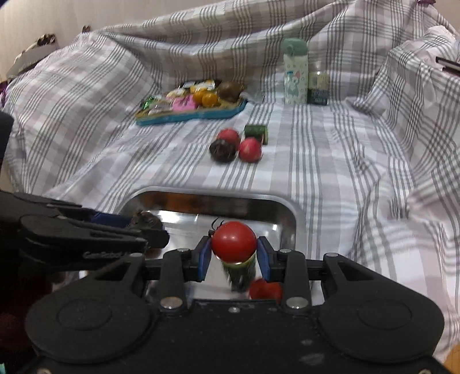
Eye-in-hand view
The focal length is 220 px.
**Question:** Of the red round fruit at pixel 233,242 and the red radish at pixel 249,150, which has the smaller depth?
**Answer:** Closer: the red round fruit

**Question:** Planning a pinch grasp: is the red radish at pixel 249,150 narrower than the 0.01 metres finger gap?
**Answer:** No

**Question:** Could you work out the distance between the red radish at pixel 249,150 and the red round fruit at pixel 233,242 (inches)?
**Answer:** Around 8.4 inches, point to point.

